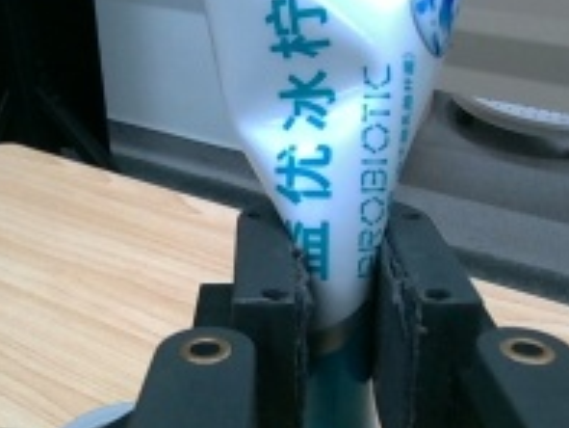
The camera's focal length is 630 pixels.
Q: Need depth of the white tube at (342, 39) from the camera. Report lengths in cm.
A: 7.8 cm
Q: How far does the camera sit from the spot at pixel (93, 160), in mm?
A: 1512 mm
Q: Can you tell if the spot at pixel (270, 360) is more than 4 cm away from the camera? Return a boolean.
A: true
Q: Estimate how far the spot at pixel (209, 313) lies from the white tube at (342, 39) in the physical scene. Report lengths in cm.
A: 4.0 cm
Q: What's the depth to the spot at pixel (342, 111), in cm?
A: 8.2 cm
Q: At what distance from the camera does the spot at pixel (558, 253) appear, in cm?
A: 139.6 cm
